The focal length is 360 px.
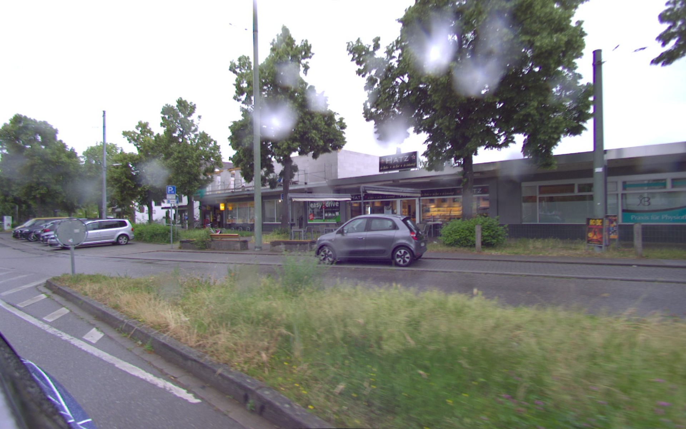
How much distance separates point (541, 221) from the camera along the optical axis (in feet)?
59.3

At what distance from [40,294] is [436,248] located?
1213 cm

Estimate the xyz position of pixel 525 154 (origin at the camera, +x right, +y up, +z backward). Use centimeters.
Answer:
(819, 248, -1558)

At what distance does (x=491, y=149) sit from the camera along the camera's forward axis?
46.8 feet

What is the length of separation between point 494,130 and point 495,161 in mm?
5406

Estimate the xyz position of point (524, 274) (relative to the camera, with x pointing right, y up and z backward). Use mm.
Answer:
(4534, -1452, -8651)

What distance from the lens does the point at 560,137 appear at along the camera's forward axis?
1236 cm

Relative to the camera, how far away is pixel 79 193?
48.7m

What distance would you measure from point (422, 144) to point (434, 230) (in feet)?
21.3

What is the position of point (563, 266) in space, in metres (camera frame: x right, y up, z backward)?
(6.04, -1.38, -9.52)

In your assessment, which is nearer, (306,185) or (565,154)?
(565,154)

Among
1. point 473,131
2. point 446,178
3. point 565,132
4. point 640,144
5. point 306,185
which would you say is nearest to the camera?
point 565,132

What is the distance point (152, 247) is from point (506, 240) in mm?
18433

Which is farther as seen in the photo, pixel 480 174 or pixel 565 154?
pixel 480 174

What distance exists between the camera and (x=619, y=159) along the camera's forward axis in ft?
49.5

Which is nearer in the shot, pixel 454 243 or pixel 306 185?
pixel 454 243

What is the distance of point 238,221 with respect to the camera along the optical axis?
36.3 m

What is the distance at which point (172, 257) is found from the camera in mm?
15513

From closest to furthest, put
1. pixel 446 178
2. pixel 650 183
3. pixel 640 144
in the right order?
pixel 640 144 < pixel 650 183 < pixel 446 178

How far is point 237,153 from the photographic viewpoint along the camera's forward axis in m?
23.7

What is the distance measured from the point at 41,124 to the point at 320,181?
35356mm

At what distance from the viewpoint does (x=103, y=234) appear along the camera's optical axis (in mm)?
21720

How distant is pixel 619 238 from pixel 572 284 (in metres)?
8.20
